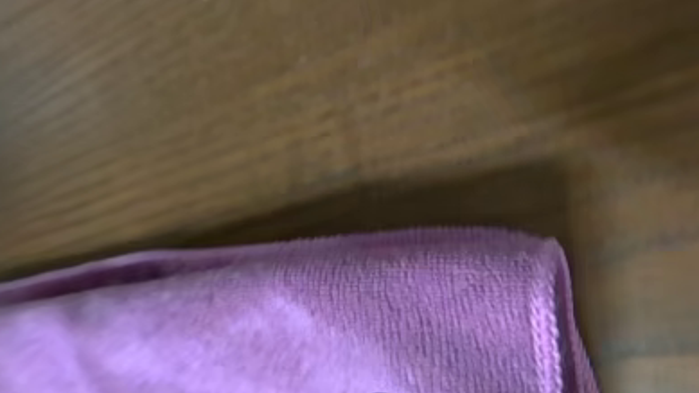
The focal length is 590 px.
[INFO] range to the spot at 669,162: 141mm
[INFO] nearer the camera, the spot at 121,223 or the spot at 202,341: the spot at 202,341
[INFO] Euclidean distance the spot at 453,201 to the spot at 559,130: 34mm
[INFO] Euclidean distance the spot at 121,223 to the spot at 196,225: 38mm
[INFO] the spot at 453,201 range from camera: 166mm
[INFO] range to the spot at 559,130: 152mm
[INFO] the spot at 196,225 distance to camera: 210mm
